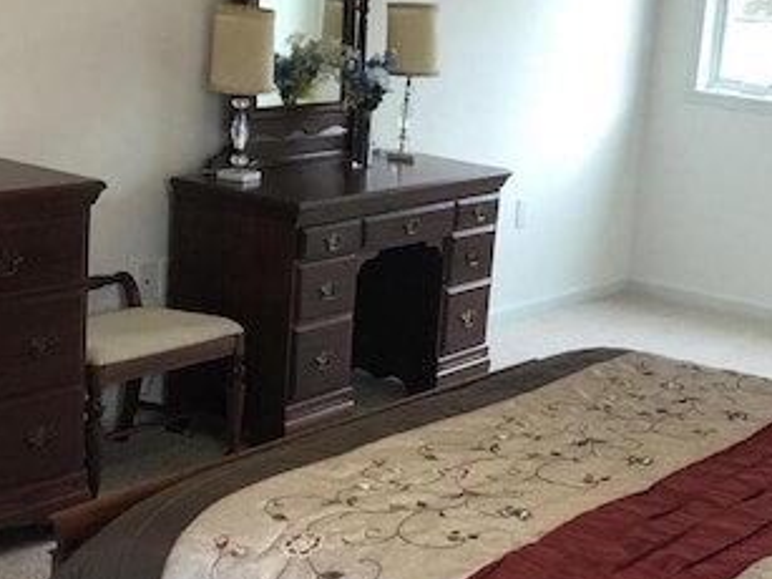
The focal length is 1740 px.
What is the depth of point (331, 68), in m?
5.266
